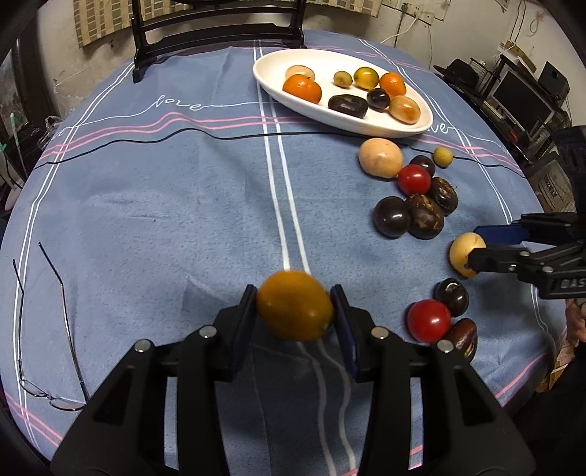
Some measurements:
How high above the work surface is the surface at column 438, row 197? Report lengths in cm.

2.0cm.

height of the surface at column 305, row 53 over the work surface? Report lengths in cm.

3.7cm.

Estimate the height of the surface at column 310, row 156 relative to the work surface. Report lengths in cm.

0.0cm.

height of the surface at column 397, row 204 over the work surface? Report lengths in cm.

2.2cm.

